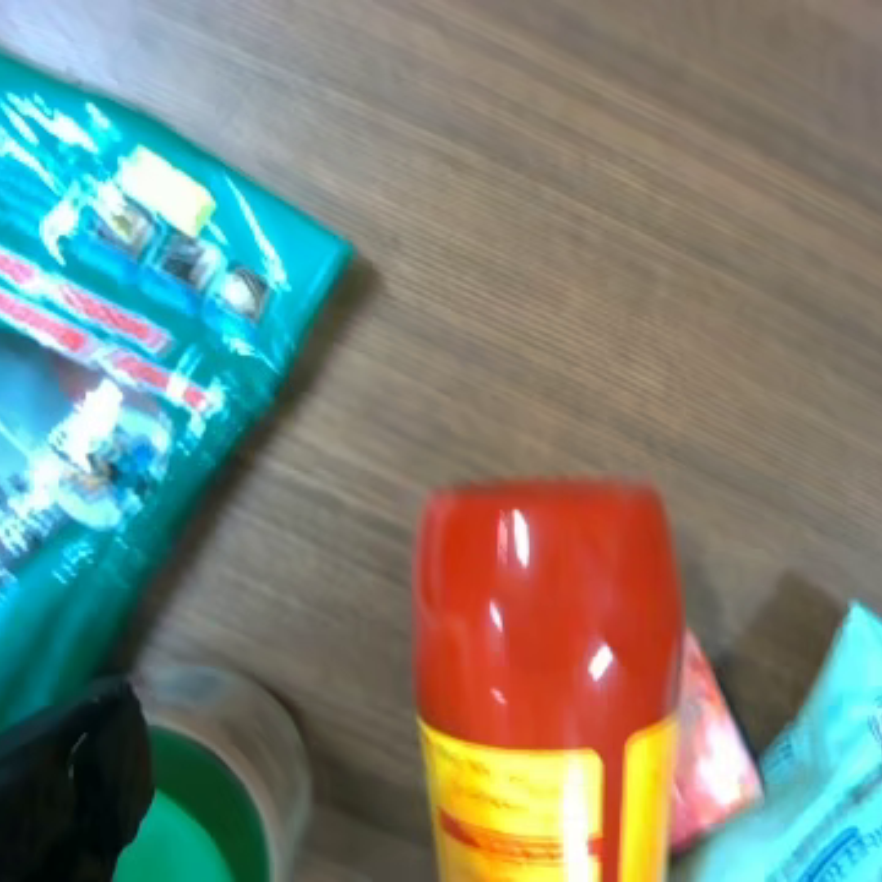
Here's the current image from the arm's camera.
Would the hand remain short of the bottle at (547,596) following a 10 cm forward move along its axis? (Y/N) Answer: N
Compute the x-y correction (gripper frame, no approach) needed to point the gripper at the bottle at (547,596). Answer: 0.4 cm to the right; 2.4 cm down
